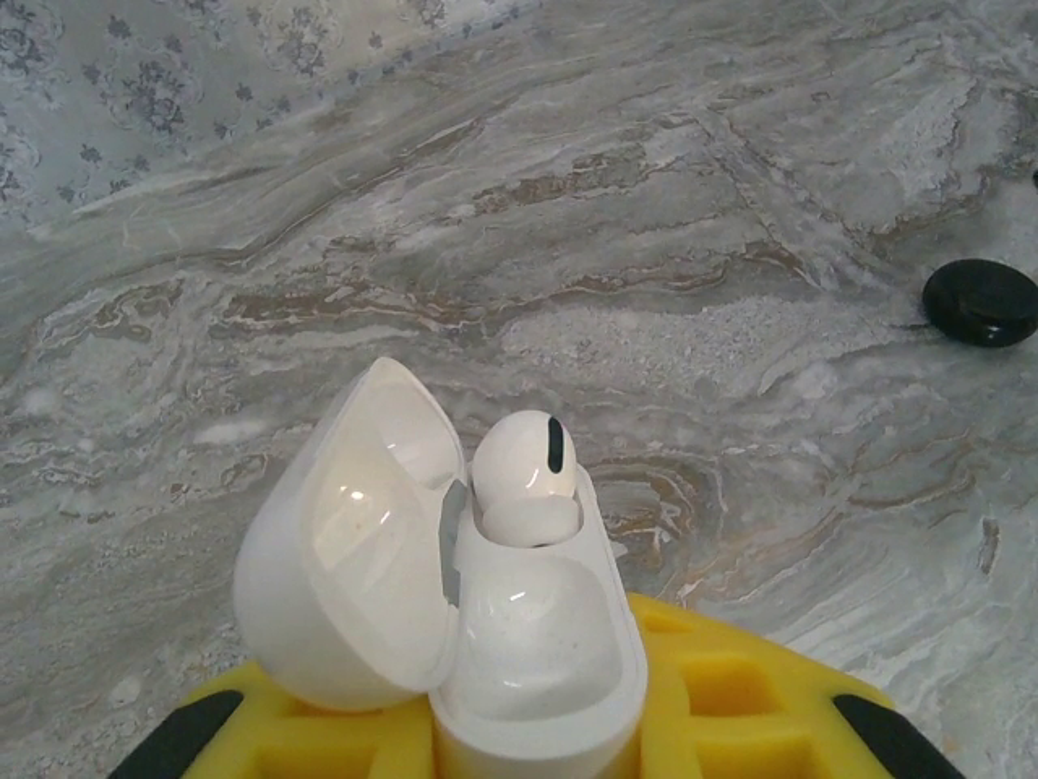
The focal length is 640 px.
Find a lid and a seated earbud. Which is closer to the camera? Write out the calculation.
Lid: pixel (344, 572), depth ≈ 5.7 cm
Seated earbud: pixel (524, 463), depth ≈ 8.2 cm
Comparison: 5.7 < 8.2
Closer: lid
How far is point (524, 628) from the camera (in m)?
0.06
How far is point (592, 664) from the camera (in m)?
0.06
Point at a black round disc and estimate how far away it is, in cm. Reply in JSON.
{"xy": [978, 301], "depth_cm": 29.0}
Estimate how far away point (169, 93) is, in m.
0.44
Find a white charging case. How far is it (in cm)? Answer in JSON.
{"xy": [377, 601], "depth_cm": 5.9}
